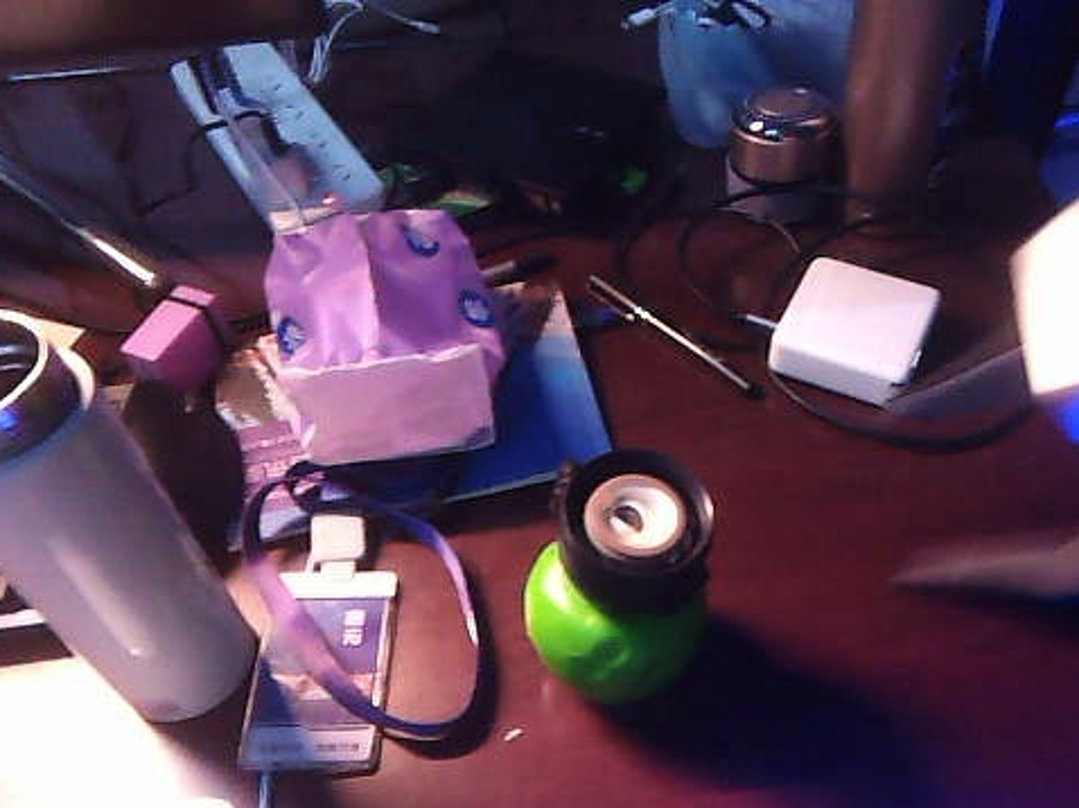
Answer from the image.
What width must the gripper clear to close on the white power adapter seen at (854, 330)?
About 0.079m.
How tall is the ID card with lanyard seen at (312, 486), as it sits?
About 0.015m.
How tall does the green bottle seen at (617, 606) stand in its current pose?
About 0.115m.
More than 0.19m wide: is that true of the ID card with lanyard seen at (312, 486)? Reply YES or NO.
NO.
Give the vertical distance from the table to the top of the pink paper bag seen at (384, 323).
About 0.096m.
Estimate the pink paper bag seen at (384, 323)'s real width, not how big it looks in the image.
About 0.113m.
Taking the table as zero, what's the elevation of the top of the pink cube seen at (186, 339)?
About 0.041m.
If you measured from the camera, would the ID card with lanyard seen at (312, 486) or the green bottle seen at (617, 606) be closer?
The green bottle.
